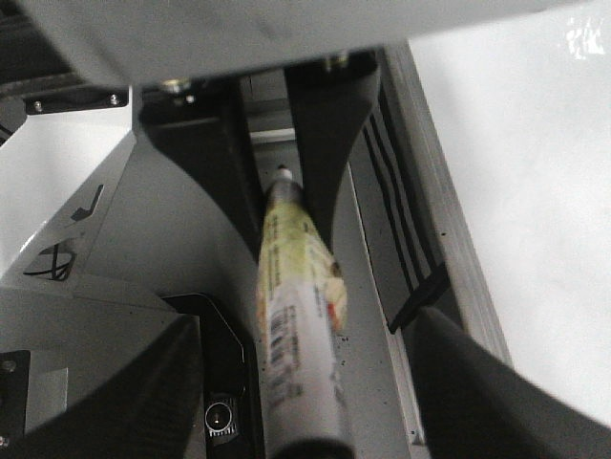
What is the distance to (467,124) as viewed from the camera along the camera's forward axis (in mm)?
301

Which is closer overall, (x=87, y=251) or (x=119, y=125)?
(x=119, y=125)

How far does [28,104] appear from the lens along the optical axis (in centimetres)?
43.8

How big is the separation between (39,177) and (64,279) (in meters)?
0.144

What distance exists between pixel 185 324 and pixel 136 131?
0.395 meters

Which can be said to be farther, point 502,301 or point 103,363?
point 103,363

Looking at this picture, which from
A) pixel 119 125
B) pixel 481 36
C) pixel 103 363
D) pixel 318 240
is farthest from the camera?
pixel 103 363

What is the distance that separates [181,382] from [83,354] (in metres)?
0.528

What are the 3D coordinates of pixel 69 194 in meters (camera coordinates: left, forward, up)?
(0.219, 0.430, 0.023)

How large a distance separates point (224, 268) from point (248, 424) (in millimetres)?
375

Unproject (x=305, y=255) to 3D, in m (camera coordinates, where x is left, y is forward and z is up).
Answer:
(0.001, 0.125, -0.010)

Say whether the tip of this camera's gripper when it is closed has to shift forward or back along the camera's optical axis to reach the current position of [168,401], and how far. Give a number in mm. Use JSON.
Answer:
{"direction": "back", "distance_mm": 28}

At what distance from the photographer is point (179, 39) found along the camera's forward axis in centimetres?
4.2

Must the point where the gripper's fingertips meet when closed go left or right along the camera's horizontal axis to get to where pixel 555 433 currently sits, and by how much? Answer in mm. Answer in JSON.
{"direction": "right", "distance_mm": 33}

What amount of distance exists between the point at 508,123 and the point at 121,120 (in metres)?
0.340

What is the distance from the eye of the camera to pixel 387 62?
0.362 metres

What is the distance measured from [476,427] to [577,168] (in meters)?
0.209

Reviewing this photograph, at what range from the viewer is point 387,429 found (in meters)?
0.992

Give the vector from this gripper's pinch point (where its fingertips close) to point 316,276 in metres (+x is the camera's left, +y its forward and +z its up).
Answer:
(-0.001, 0.002, 0.017)

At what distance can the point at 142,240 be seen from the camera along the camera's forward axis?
1.180 meters

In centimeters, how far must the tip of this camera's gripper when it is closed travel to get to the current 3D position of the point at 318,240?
3.4

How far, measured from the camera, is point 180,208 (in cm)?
121.9

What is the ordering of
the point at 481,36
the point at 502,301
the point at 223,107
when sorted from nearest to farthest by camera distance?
the point at 223,107 < the point at 502,301 < the point at 481,36

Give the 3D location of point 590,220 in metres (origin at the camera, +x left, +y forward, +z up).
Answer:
(-0.142, 0.238, -0.001)

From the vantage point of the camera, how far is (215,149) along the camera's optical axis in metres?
0.122

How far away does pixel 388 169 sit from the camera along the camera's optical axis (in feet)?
1.713

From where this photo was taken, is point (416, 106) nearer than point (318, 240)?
No
